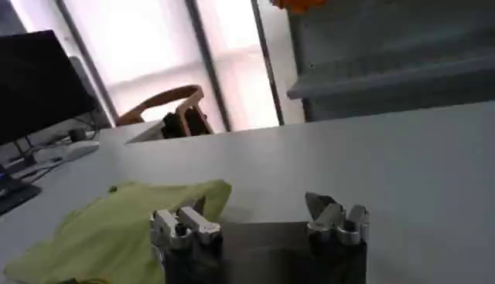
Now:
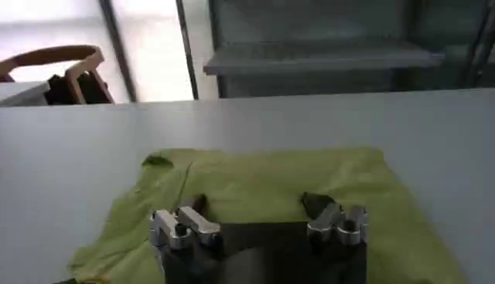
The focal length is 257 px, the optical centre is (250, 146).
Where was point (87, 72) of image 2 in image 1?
[191, 108]
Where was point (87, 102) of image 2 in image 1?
[191, 133]
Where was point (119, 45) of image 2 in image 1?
[215, 82]
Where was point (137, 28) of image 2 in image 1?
[229, 65]
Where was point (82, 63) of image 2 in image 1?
[187, 101]
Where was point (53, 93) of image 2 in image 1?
[167, 128]
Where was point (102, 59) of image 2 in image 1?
[202, 95]
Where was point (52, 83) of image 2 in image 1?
[167, 120]
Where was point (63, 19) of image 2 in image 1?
[175, 67]
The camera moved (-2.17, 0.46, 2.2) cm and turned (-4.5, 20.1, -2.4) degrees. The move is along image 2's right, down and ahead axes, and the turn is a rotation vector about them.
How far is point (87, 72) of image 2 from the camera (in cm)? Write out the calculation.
Same point in image 1: (191, 108)
Lens distortion: small
With the camera's turn undone = (191, 108) rotated by (4.5, -20.1, 2.4) degrees = (83, 74)
Disparity in x = 83 - 87 = -4 px, too small to triangulate
Depth by eye ~ 138.9 cm
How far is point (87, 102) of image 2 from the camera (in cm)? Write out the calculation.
Same point in image 1: (191, 133)
Lens distortion: small
With the camera's turn undone = (191, 133) rotated by (4.5, -20.1, 2.4) degrees = (83, 104)
Disparity in x = 83 - 87 = -4 px, too small to triangulate
Depth by eye ~ 146.3 cm
